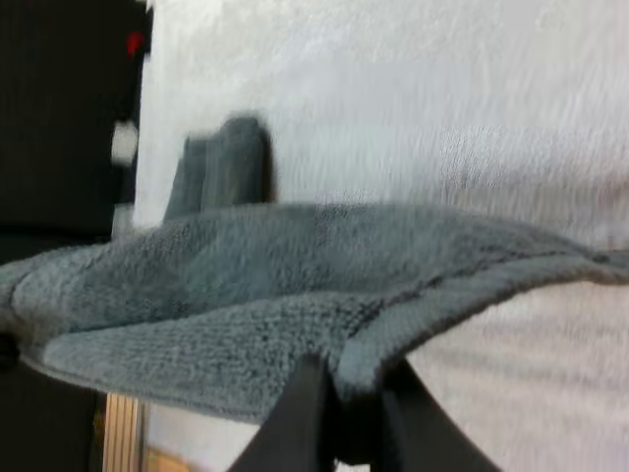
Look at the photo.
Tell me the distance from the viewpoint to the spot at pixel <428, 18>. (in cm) The camera is 44.9 cm from the spot at pixel <428, 18>.
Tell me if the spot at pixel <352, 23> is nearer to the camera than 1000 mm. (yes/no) yes
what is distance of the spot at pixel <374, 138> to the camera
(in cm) The spot at pixel <374, 138> sits about 48.0 cm away.
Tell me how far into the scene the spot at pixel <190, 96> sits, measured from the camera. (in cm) About 68.1 cm from the camera.
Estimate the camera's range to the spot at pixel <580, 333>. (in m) Approximately 0.357 m.
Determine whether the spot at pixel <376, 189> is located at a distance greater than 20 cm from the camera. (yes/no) yes
